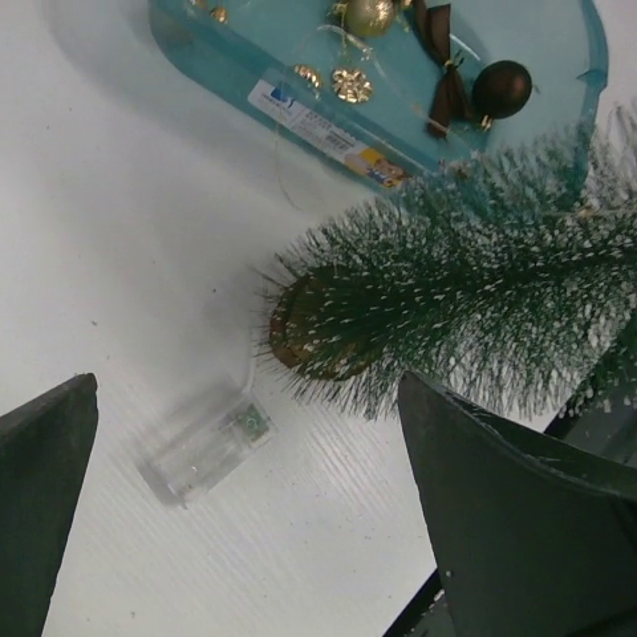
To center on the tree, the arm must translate right.
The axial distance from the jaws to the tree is 6.6 centimeters.
